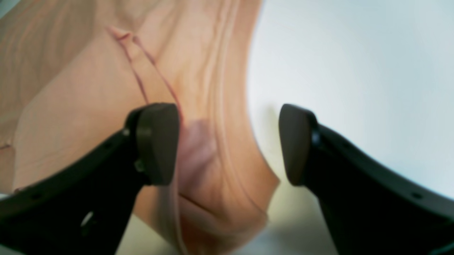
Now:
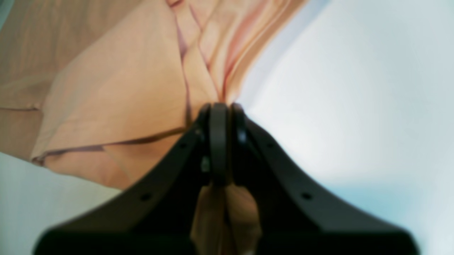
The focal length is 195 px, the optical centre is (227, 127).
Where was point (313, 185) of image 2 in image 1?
on the gripper
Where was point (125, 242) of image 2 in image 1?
on the gripper
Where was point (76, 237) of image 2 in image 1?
on the gripper
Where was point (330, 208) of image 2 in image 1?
on the gripper
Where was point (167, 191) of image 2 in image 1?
on the gripper
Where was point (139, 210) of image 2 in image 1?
on the gripper
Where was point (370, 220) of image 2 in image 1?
on the gripper
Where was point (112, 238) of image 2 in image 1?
on the gripper
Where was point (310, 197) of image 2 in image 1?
on the gripper
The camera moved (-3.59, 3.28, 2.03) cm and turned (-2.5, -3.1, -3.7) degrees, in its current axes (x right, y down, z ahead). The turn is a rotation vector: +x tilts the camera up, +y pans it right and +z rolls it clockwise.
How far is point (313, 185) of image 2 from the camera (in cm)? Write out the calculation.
Match in image 1: it moves with the camera, so can't triangulate
Estimated depth ≈ 6.2 cm
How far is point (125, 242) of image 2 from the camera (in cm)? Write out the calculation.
Match in image 1: it moves with the camera, so can't triangulate
Estimated depth ≈ 3.7 cm
